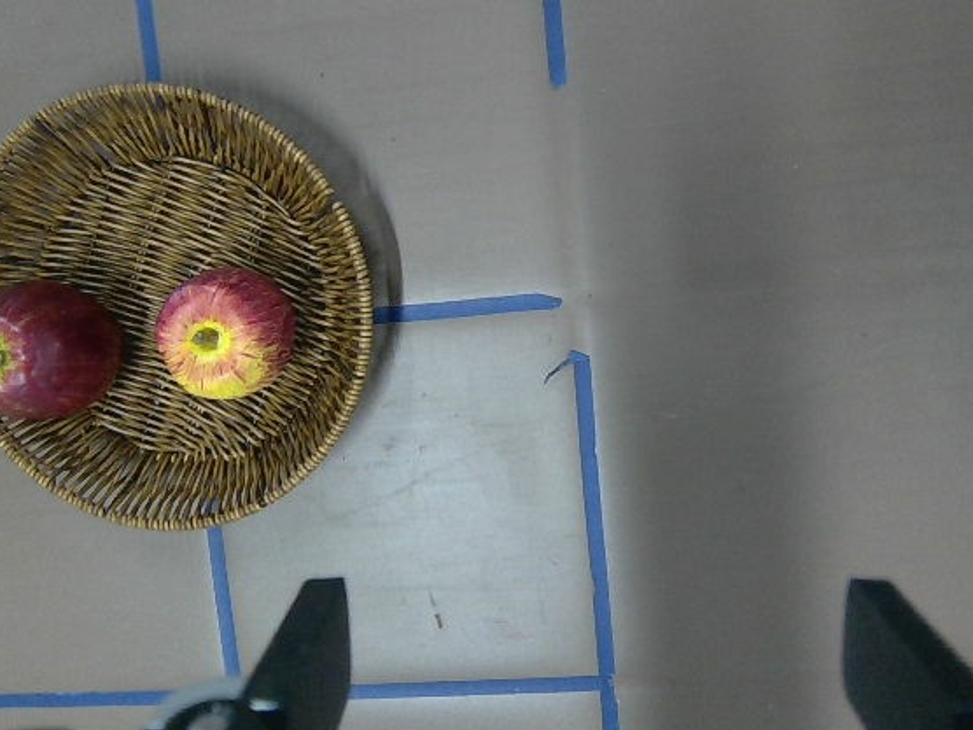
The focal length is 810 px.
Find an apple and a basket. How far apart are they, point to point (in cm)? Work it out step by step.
Apple: pixel (224, 322), depth ~ 41.7 cm
Basket: pixel (132, 188), depth ~ 47.7 cm
Offset in the image plane ~ 11.1 cm
Depth offset = 47.7 - 41.7 = 6.0 cm
Straight-line distance = sqrt(offset in the image plane**2 + depth offset**2) = sqrt(11.1**2 + 6.0**2) = 12.6 cm
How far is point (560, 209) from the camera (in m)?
0.463
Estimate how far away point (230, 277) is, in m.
0.430
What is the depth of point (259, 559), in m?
0.502
